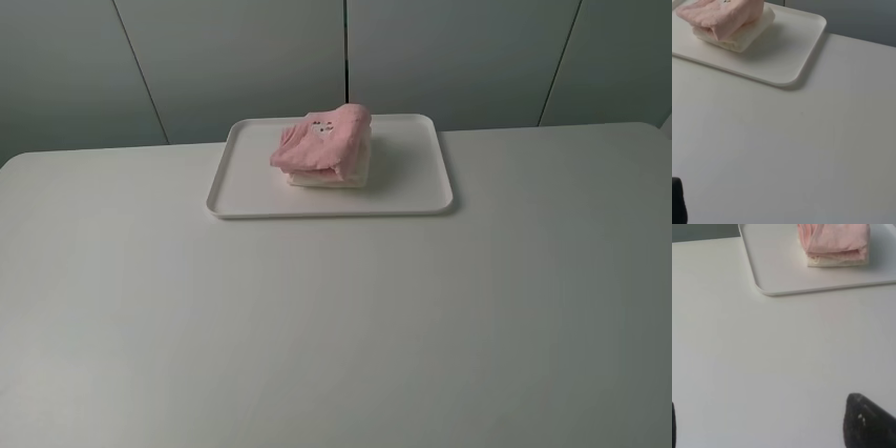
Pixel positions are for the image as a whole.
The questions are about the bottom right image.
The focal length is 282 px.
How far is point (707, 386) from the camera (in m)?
0.422
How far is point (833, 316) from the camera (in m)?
0.522
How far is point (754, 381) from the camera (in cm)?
43.1
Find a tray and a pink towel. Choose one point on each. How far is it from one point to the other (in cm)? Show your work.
Tray: at (784, 276), depth ≈ 58.7 cm
Pink towel: at (835, 235), depth ≈ 55.5 cm
Difference across the image ≈ 11.9 cm
Depth difference = 58.7 - 55.5 = 3.2 cm
Distance = √(difference across the image² + depth difference²) = √(11.9² + 3.2²) = 12.3 cm
